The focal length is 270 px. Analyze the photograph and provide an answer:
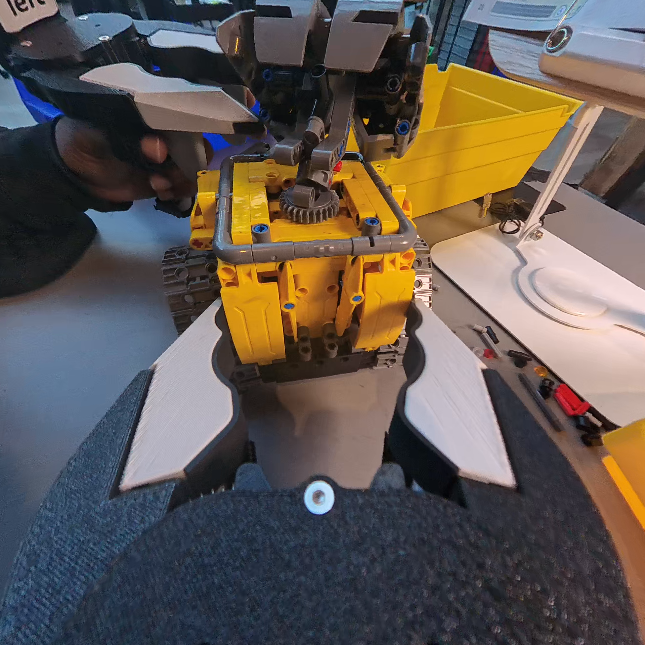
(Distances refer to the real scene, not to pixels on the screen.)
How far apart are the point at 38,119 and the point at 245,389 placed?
0.51 metres

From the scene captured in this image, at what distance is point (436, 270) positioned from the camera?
281 mm

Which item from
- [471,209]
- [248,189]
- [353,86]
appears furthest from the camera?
[471,209]

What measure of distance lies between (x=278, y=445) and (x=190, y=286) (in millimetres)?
108

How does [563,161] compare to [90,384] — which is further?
[563,161]

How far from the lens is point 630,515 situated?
0.512 feet

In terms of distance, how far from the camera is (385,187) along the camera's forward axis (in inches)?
5.25

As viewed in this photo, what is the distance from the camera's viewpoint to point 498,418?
0.07m

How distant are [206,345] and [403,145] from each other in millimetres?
120

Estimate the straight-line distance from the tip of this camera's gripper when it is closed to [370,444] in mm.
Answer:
100

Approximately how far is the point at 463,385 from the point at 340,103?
115mm

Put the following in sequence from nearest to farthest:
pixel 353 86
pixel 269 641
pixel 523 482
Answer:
pixel 269 641, pixel 523 482, pixel 353 86

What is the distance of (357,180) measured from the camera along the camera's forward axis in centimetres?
13.8

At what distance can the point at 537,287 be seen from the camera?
254 millimetres

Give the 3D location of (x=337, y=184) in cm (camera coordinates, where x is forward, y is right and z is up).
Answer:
(14.1, 0.8, 7.2)

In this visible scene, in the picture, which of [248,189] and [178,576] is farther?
[248,189]

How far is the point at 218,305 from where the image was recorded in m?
0.12

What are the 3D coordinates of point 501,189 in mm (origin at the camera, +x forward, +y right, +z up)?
(384, 254, 188)

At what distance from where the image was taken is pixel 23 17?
0.16 meters

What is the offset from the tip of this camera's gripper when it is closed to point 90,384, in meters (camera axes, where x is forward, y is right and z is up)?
(0.035, -0.161, -0.057)

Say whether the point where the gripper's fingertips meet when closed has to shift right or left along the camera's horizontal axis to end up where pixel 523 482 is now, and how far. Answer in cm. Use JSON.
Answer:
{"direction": "right", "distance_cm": 4.3}

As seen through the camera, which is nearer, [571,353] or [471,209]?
[571,353]

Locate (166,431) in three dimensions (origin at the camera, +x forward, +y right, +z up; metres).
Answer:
(0.068, -0.039, -0.027)

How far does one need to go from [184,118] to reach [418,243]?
14.6 centimetres

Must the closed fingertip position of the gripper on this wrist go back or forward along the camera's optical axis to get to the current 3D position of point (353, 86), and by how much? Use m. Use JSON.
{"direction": "back", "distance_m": 0.046}

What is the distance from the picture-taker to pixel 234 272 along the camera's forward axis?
0.369 feet

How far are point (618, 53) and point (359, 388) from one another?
233 millimetres
